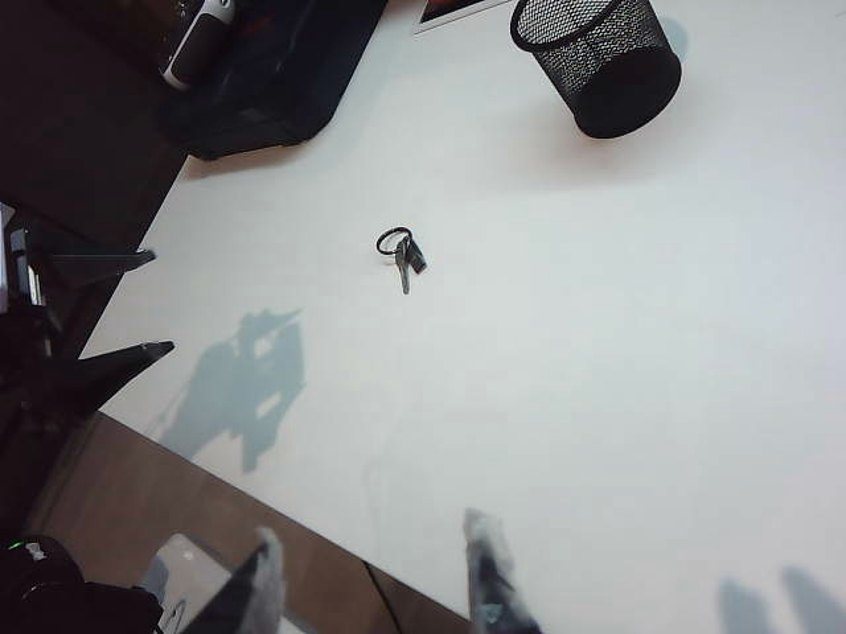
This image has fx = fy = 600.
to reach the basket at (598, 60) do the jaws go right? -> Yes.
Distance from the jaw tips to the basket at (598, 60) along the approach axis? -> Something like 38.0cm.
